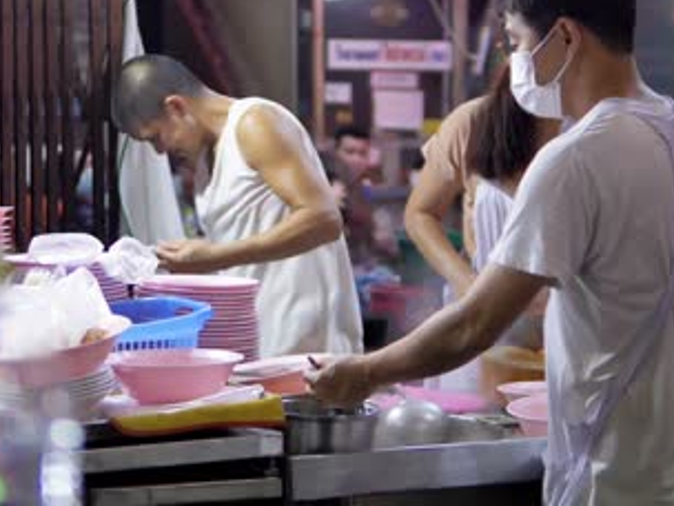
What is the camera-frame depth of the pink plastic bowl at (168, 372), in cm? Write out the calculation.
Opposite edges: (110, 365), (242, 359)
Real size parallel to the image plane ≈ 22.8 cm
Apparent size = sqrt((242 - 110)^2 + (365 - 359)^2) = 132 px
Focal length ≈ 1390 px
Distance = focal length * real size / apparent size = 1390 * 22.8 / 132 = 240.1 cm
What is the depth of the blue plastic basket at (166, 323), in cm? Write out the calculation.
Opposite edges: (113, 312), (211, 308)
Real size parallel to the image plane ≈ 19.5 cm
Apparent size = sqrt((211 - 113)^2 + (312 - 308)^2) = 98 px
Distance = focal length * real size / apparent size = 1390 * 19.5 / 98 = 276.6 cm
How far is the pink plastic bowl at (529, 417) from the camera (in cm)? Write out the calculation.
Opposite edges: (531, 395), (531, 436)
Real size parallel to the image plane ≈ 8.0 cm
Apparent size = 436 - 395 = 41 px
Distance = focal length * real size / apparent size = 1390 * 8.0 / 41 = 271.2 cm
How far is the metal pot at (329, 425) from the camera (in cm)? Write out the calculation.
Opposite edges: (284, 419), (377, 419)
Real size parallel to the image plane ≈ 17.0 cm
Apparent size = 377 - 284 = 93 px
Distance = focal length * real size / apparent size = 1390 * 17.0 / 93 = 254.1 cm
